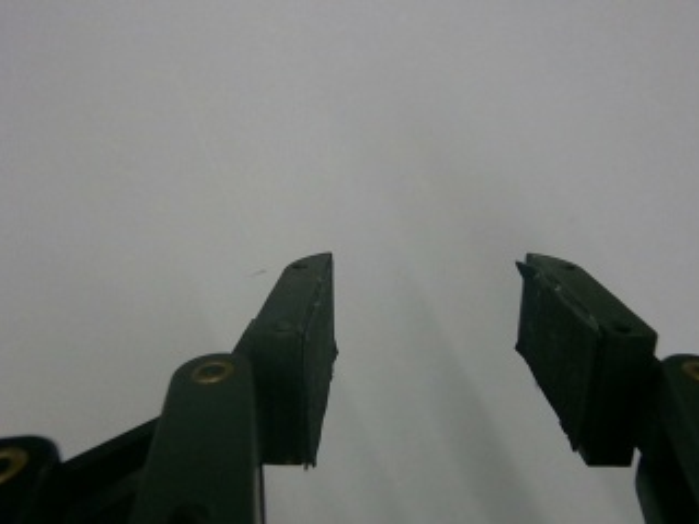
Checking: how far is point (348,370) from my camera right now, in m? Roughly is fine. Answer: Estimated at 0.20 m.
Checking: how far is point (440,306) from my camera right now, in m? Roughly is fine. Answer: Estimated at 0.20 m.
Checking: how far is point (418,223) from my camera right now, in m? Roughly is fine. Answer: Estimated at 0.21 m.
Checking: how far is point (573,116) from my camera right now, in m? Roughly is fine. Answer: Estimated at 0.23 m.
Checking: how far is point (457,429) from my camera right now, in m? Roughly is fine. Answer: Estimated at 0.19 m.
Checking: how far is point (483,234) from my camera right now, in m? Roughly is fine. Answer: Estimated at 0.21 m.
